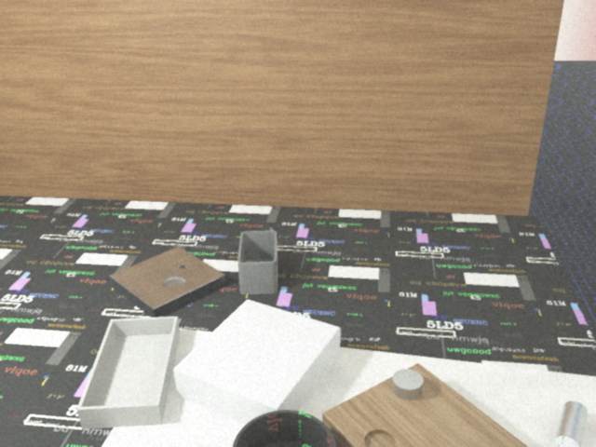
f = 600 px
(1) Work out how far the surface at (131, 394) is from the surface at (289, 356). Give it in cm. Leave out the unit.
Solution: 14
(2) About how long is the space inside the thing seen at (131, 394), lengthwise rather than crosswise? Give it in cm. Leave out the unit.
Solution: 11
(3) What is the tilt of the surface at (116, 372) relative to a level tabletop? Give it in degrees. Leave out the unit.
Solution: 0
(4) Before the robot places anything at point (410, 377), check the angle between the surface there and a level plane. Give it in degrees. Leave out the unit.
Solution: 0
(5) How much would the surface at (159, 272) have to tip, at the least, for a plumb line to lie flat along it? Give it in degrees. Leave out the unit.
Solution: 90
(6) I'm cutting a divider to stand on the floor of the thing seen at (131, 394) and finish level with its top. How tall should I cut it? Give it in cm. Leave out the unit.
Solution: 2
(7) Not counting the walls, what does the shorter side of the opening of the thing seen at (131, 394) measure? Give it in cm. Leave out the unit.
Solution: 6
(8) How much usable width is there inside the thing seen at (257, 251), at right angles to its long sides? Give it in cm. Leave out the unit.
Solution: 4
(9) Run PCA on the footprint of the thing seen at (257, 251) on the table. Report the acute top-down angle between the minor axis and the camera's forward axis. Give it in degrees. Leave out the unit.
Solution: 88
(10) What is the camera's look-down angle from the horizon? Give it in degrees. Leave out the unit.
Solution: 27
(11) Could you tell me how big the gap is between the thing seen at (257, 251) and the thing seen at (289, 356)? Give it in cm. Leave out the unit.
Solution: 6
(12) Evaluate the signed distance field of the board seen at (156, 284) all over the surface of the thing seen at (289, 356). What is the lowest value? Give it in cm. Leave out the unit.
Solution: 7
